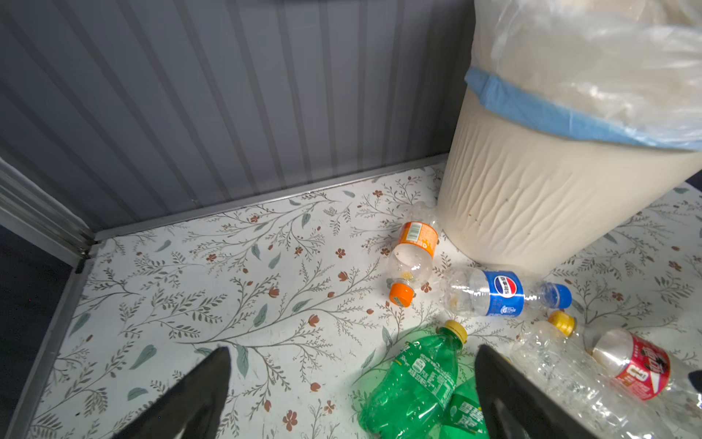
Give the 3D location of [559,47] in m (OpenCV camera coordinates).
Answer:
(0.151, -0.117, 0.179)

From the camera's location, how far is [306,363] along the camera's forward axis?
315mm

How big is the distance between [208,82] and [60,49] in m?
0.149

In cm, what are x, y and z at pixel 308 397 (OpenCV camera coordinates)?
(-5.1, 19.7, 29.3)

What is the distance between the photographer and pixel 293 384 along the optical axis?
30.0 cm

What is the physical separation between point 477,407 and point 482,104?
285mm

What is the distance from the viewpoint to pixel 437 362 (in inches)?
10.89

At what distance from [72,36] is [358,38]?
34.5cm

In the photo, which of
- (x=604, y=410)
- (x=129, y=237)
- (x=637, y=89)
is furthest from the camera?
(x=129, y=237)

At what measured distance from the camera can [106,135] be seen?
36.2 centimetres

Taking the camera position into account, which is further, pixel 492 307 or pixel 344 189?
pixel 344 189

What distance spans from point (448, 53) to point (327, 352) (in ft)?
1.582

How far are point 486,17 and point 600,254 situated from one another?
15.94 inches

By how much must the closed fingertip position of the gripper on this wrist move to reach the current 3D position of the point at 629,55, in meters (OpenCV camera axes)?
(0.180, -0.150, 0.065)

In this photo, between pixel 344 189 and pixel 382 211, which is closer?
pixel 382 211

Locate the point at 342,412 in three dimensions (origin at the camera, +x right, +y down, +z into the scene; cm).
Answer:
(-1.1, 20.8, 28.5)

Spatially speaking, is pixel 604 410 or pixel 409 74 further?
pixel 409 74

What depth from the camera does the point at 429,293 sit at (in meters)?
0.367

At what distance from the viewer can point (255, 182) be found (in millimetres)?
497

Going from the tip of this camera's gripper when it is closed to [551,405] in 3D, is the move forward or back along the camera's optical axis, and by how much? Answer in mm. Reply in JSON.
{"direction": "back", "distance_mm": 29}

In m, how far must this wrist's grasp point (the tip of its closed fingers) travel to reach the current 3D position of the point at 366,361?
0.251

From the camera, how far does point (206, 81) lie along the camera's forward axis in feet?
1.151

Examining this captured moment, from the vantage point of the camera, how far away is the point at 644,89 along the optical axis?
166mm

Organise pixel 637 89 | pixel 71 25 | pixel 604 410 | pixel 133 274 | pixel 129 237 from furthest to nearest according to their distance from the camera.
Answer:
pixel 129 237 → pixel 133 274 → pixel 71 25 → pixel 604 410 → pixel 637 89

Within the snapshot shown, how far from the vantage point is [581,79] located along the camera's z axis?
0.179 metres

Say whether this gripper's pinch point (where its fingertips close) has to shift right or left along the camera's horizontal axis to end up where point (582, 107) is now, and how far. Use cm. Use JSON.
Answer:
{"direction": "right", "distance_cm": 17.9}

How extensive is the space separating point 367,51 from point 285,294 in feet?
1.215
